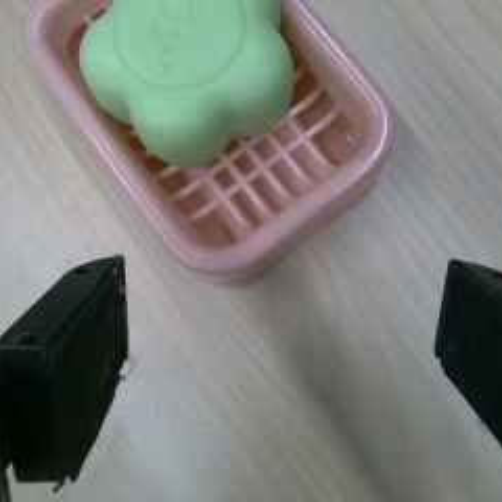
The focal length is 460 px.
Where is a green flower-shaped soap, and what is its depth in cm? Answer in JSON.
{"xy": [187, 70], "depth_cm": 12.8}
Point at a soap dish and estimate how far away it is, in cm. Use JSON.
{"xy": [233, 210], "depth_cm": 15.8}
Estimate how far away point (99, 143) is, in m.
0.147
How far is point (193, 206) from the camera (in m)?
0.160
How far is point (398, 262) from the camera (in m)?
0.166
